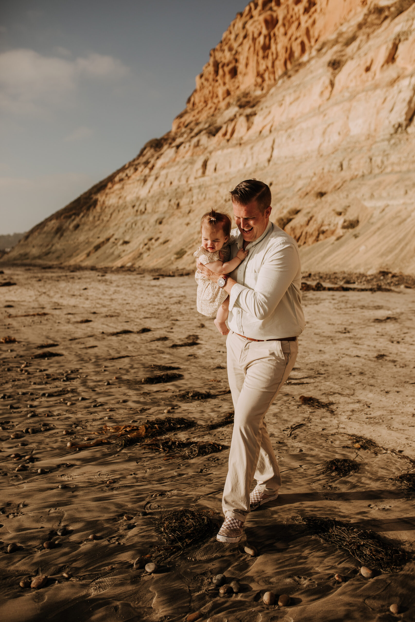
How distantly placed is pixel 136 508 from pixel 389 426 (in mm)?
3381

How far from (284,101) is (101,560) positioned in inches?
1569

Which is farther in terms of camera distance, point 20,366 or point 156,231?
point 156,231

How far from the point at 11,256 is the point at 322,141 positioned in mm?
66135

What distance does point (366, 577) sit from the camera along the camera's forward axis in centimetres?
254

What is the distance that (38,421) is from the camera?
5363 millimetres

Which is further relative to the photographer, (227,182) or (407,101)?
(227,182)

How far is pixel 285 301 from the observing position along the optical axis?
9.17ft

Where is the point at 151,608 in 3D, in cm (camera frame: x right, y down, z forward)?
(-33, 176, 234)

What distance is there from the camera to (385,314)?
11719 mm

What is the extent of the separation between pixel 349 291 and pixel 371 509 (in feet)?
43.1

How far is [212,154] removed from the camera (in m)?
42.1

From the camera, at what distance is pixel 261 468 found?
11.1ft

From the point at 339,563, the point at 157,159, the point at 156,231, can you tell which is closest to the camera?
the point at 339,563

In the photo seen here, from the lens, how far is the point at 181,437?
489 centimetres

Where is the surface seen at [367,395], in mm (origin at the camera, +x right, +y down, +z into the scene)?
(2488, 1308, 6152)

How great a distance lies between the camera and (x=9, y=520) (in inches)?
122

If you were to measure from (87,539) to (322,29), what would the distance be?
46.7 meters

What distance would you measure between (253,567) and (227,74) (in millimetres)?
56531

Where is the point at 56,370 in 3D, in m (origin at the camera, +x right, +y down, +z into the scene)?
(-2.96, 1.16, 7.77)

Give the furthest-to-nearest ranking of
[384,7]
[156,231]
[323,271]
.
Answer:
[156,231], [384,7], [323,271]

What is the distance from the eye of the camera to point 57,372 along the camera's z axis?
7637 millimetres

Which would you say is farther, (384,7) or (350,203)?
(384,7)
